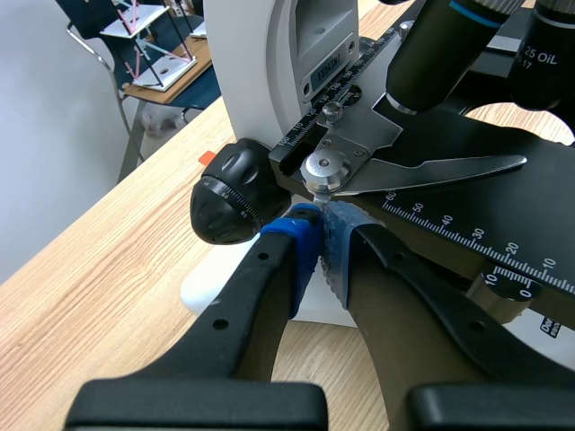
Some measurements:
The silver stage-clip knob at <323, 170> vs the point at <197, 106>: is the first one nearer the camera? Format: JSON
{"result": true}
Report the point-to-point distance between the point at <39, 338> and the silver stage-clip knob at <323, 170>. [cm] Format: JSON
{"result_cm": 34.4}
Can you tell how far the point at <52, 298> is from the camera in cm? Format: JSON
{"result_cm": 35.1}
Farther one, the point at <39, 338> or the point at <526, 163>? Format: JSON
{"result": "point at <39, 338>"}
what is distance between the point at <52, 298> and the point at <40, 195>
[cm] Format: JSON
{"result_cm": 98.2}
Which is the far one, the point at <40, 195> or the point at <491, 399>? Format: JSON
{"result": "point at <40, 195>"}
